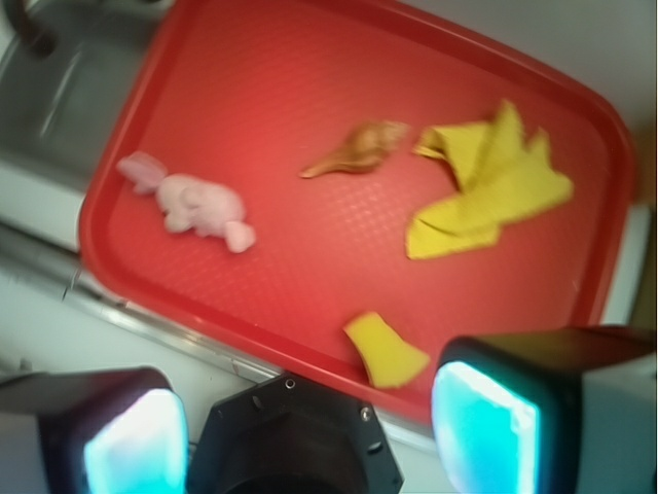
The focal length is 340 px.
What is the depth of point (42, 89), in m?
0.271
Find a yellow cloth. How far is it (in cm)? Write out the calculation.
Pixel: (508, 180)
Endpoints: (455, 125), (497, 239)
Size in pixels = sqrt((497 - 455)**2 + (239 - 125)**2) = 121 px
Actual size ~ 9.4 cm
Distance = focal length * actual size / size in pixels = 340 * 9.4 / 121 = 26.4 cm
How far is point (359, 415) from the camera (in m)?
0.248
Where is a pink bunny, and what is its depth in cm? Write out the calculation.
Pixel: (199, 205)
Endpoints: (174, 232), (196, 178)
Size in pixels = sqrt((196 - 174)**2 + (232 - 178)**2) = 58 px
Actual size ~ 4.2 cm
Distance = focal length * actual size / size in pixels = 340 * 4.2 / 58 = 24.6 cm
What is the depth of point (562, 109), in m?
0.267
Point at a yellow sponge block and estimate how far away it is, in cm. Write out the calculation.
Pixel: (394, 362)
Endpoints: (346, 326), (411, 379)
Size in pixels = sqrt((411 - 346)**2 + (379 - 326)**2) = 84 px
Actual size ~ 5.7 cm
Distance = focal length * actual size / size in pixels = 340 * 5.7 / 84 = 23.1 cm
